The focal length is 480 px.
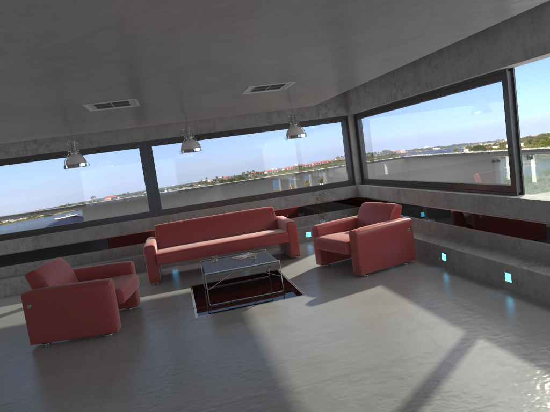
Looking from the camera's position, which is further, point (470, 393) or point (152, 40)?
point (470, 393)

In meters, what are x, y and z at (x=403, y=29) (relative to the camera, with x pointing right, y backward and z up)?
(0.97, -3.61, 1.34)

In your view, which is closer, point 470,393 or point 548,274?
point 470,393

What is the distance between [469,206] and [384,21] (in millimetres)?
3878

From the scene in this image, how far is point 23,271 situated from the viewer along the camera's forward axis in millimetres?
8902

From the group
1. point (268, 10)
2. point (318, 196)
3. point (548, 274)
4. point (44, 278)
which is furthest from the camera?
point (318, 196)

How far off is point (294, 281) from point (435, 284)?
1.99 metres

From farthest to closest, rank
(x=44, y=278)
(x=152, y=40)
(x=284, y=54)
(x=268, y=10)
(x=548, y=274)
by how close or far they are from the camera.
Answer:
1. (x=44, y=278)
2. (x=548, y=274)
3. (x=284, y=54)
4. (x=152, y=40)
5. (x=268, y=10)

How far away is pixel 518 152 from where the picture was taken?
222 inches

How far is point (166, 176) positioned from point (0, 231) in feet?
10.5

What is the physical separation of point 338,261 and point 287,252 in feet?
3.81

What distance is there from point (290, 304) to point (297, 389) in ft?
6.96

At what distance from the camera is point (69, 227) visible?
911 centimetres

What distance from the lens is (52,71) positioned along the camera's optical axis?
3382 mm

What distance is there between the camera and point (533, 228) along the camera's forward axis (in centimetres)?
532

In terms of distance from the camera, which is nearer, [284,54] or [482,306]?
[284,54]

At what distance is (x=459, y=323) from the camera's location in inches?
180

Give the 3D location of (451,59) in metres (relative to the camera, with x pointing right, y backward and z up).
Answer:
(2.33, -6.27, 1.93)

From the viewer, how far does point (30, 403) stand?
414 cm

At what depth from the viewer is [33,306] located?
18.1 feet

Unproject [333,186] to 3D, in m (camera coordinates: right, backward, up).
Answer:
(1.24, -10.17, 0.41)

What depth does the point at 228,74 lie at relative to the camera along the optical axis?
4458 mm

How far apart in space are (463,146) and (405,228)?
4.56ft
